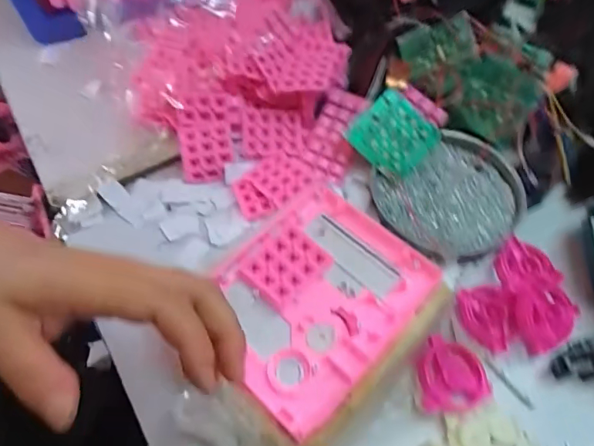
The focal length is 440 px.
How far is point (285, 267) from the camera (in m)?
0.35
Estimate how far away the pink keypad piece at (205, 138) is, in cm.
43.6
